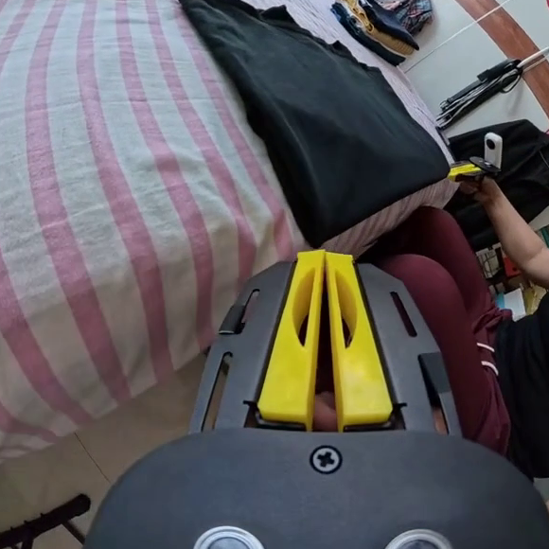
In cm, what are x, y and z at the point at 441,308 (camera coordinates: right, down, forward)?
(21.4, 4.7, 30.1)

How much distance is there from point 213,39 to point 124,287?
256 mm

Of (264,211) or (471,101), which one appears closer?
(264,211)

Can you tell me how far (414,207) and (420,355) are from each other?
1.704 ft

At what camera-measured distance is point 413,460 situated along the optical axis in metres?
0.044

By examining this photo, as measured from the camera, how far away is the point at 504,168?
1.093 meters

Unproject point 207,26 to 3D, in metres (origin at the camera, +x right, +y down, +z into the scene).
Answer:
(-0.084, -0.259, 0.206)

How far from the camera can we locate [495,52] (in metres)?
0.901

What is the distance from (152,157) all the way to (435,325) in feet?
1.124

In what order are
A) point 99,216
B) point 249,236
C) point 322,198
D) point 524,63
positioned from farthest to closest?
point 524,63 → point 322,198 → point 249,236 → point 99,216

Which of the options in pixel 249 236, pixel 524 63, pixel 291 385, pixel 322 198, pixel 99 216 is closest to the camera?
pixel 291 385

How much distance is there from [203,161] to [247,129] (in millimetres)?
66

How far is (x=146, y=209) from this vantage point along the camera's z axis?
13.3 centimetres

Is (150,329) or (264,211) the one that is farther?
(264,211)

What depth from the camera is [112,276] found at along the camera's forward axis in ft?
0.391

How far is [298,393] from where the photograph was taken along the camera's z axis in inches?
2.69

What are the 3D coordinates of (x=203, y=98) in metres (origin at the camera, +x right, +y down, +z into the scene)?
(-0.063, -0.142, 0.188)

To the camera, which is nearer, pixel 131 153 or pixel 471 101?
pixel 131 153

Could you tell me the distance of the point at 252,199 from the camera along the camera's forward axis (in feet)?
0.618

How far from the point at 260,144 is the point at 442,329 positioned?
0.991 feet

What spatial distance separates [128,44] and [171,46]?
0.045 metres

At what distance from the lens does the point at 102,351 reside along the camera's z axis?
0.409ft

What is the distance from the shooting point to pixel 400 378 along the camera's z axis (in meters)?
0.066
